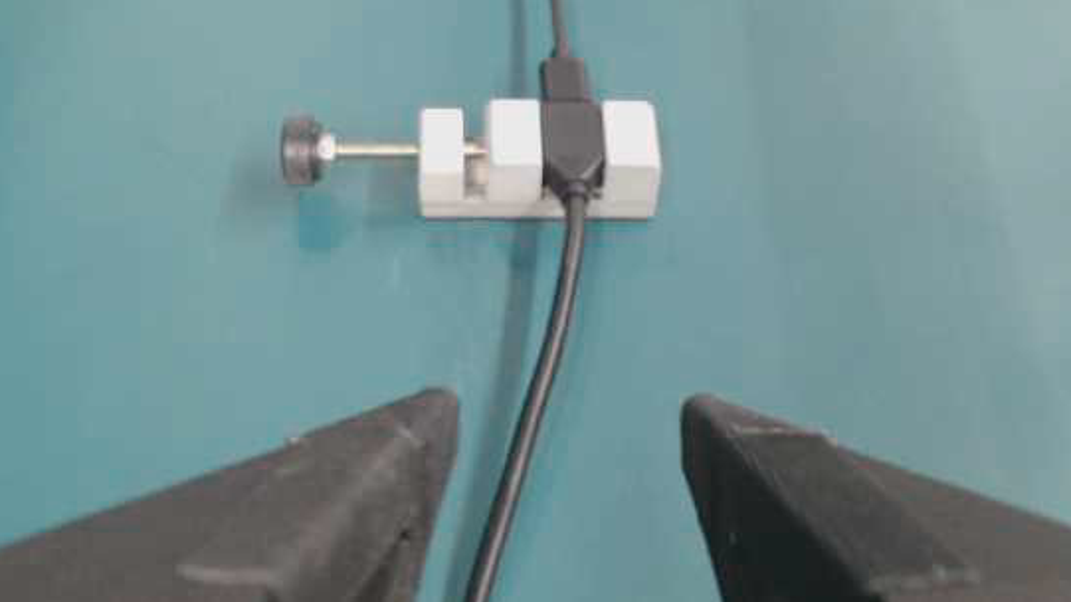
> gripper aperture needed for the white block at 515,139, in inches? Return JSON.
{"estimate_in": 0.5}
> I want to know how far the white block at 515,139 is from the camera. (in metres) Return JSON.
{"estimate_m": 0.323}
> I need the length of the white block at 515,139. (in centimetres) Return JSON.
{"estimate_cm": 2.8}
